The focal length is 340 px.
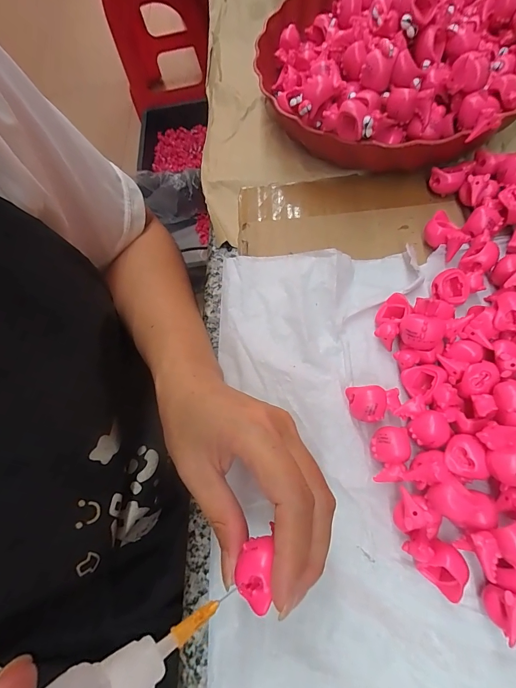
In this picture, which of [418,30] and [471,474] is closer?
[471,474]

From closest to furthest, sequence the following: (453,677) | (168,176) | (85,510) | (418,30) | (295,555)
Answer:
(295,555), (453,677), (85,510), (418,30), (168,176)

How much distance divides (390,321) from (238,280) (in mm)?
119

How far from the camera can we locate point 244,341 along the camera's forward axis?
0.248 metres

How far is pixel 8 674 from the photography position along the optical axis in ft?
0.297

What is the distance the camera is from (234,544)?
0.147m

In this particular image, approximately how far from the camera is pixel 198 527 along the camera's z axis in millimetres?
219

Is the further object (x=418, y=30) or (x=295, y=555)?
(x=418, y=30)

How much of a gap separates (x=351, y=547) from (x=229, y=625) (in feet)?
0.273

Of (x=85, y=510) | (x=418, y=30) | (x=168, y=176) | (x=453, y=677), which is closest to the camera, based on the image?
(x=453, y=677)

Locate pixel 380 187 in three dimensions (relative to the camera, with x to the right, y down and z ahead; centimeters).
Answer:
(10.5, -13.3, 29.3)

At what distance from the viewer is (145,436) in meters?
0.270

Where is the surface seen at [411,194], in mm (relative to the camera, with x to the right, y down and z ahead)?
(128, -124, 284)

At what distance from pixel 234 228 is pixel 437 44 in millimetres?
198

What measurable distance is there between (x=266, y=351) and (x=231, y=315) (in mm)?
41

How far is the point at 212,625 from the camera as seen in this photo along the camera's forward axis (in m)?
0.194

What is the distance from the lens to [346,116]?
0.796 feet

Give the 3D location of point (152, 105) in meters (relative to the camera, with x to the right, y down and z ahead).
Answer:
(-0.402, -0.916, 1.368)

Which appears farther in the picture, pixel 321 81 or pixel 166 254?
pixel 166 254

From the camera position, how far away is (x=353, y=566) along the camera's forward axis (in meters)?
0.187

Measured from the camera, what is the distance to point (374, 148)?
0.255 m

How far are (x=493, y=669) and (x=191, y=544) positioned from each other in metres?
0.174

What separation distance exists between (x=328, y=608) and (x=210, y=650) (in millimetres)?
74
